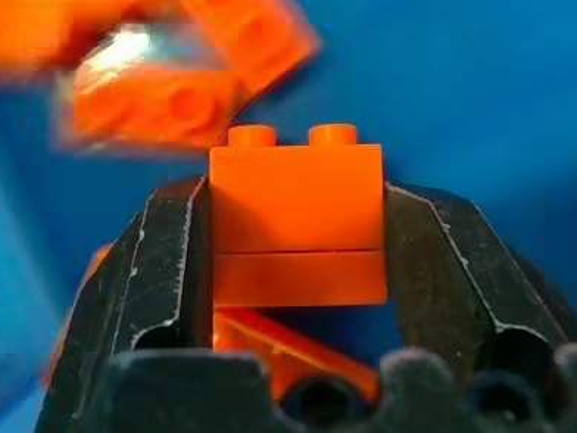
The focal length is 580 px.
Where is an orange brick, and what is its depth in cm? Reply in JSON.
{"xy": [299, 215], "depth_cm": 10.6}
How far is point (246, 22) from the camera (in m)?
0.11
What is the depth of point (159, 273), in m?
0.07
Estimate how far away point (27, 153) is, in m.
0.12
